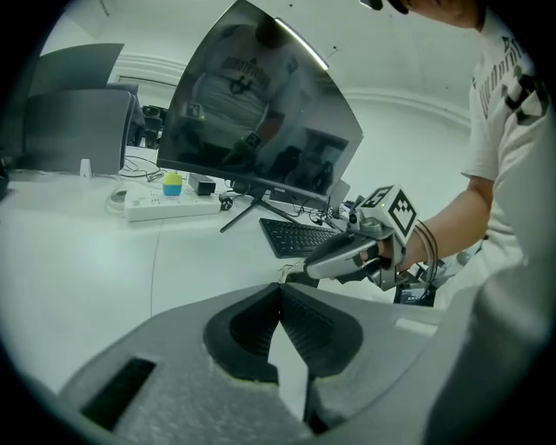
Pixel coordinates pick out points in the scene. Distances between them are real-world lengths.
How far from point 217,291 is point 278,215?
34.2cm

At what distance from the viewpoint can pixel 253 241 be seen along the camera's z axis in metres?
0.300

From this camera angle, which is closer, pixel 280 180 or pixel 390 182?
pixel 280 180

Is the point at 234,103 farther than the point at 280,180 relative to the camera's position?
No

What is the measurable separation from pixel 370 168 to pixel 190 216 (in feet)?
8.370

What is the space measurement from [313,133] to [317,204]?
0.481m

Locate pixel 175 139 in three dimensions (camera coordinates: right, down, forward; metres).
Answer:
(-0.177, -0.138, 0.172)

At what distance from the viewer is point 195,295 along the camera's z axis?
0.143 metres

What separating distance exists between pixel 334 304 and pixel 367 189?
96.42 inches

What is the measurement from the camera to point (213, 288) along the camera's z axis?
16.3 cm

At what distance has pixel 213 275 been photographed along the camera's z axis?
183mm

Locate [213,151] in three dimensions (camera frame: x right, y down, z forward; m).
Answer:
(-0.125, -0.132, 0.225)

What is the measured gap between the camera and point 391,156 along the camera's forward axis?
1609 mm

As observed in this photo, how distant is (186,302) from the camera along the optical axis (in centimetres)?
13.0

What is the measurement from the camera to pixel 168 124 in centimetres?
15.2

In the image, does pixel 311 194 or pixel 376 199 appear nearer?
pixel 376 199

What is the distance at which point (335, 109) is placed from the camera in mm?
305
